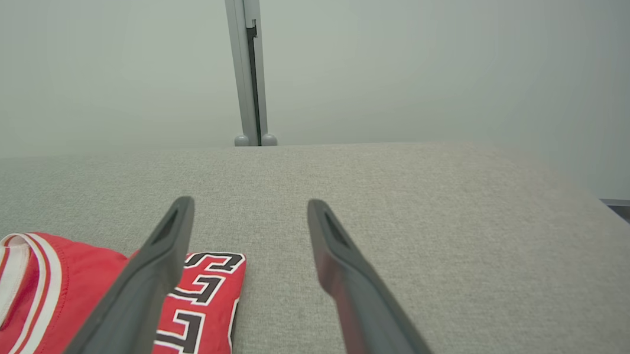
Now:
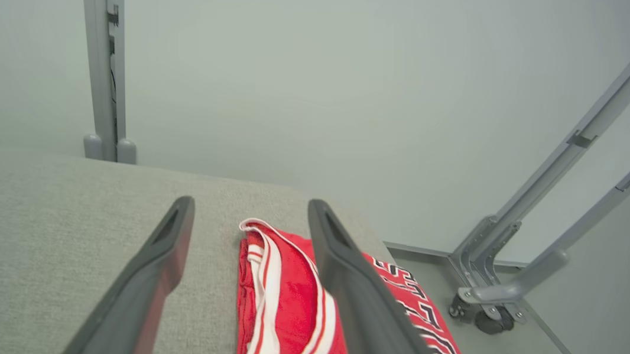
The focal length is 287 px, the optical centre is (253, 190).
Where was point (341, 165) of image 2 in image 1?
[489, 117]
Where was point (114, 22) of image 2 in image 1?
[254, 35]
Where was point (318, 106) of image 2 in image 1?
[454, 59]
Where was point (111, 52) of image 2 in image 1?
[252, 62]
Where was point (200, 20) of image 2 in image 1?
[326, 9]
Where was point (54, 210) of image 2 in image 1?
[266, 175]
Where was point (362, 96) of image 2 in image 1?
[506, 35]
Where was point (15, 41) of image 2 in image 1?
[181, 72]
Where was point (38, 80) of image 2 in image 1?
[198, 99]
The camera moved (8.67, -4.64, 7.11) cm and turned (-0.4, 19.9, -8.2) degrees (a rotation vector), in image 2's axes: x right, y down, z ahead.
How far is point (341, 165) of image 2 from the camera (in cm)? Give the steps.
In image 1: (489, 117)
Lens distortion: too large to triangulate
Depth ≈ 68.8 cm
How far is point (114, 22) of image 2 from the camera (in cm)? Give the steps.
In image 1: (254, 35)
Lens distortion: small
With the camera's turn undone = (254, 35) rotated by (0.4, -19.9, 8.2) degrees = (175, 19)
Shift in x = 175 - 114 = 61 px
Pixels from centre = 175 - 253 = -78 px
Depth = (focal length * move right - pixels from centre * move ahead) / shift = (287 * 8.67 - (-78) * 7.11) / 61 = (2488.29 - (-554.58)) / 61 = 3042.87 / 61 = 49.9 cm
